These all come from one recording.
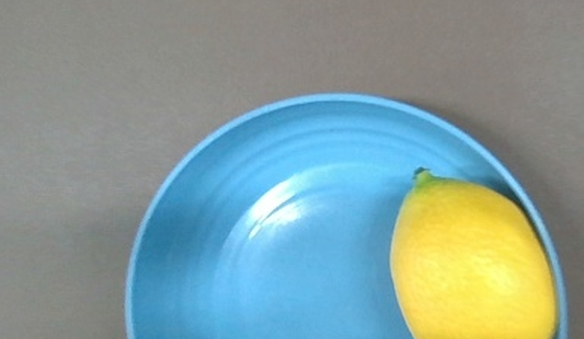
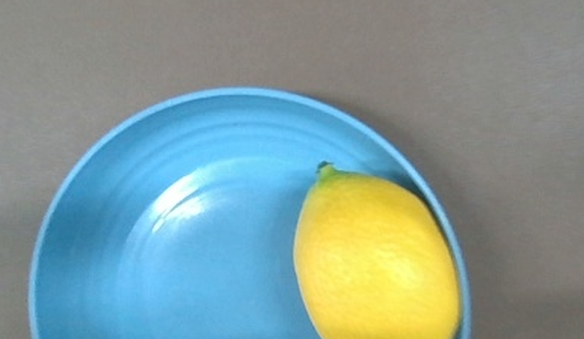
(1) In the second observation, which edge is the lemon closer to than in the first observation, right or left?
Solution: left
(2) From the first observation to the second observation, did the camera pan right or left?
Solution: right
